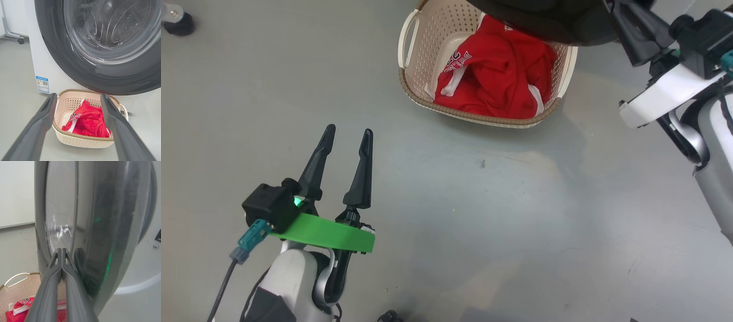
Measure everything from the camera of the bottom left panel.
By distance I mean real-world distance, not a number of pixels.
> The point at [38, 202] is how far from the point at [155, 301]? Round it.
16 inches
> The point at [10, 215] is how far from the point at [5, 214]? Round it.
2 inches
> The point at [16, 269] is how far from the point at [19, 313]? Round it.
12 inches
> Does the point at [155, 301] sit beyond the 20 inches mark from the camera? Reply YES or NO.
NO
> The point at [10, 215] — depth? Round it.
36 inches
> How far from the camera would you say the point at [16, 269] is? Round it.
23 inches
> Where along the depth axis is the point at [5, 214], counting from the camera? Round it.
34 inches
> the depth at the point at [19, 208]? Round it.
37 inches
